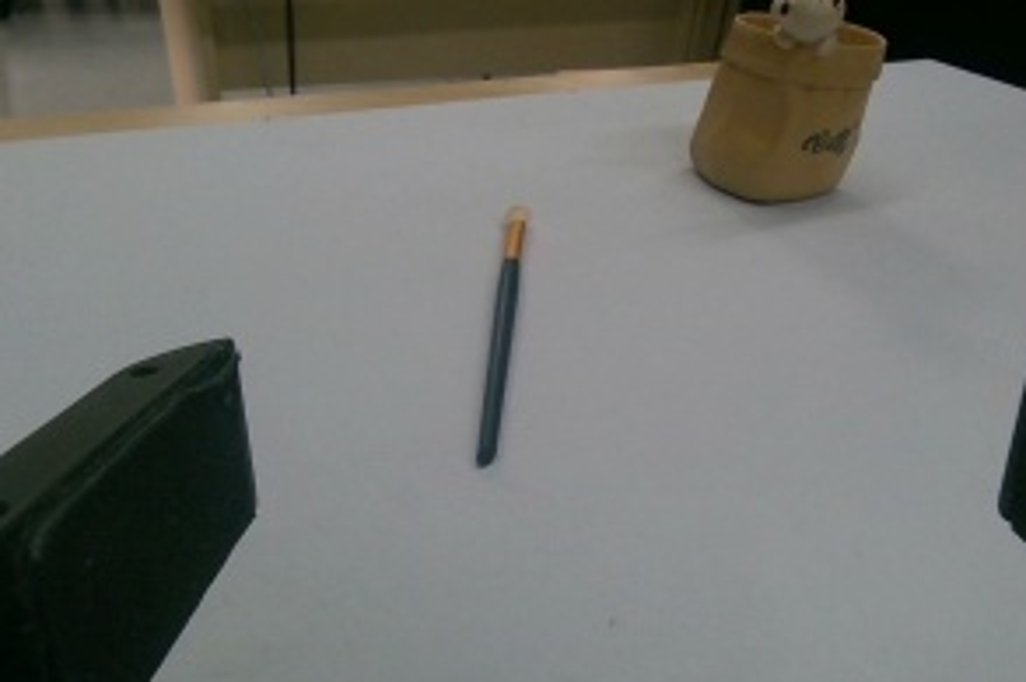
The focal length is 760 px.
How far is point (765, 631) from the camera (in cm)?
17.7
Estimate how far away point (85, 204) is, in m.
0.309
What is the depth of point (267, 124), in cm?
40.6
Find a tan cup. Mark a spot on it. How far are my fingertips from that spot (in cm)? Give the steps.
Where the fingertips would meet: pixel (614, 370), depth ≈ 11.2 cm
Tan cup: pixel (775, 138), depth ≈ 35.9 cm
Ahead = object depth - fingertip depth = 35.9 - 11.2 = 24.7 cm
Right of the fingertips ≈ 9.9 cm
Down from the fingertips ≈ -10.6 cm
Straight-line distance = √(ahead² + right² + down²) = √(24.7² + 9.9² + (-10.6)²) = 28.6 cm
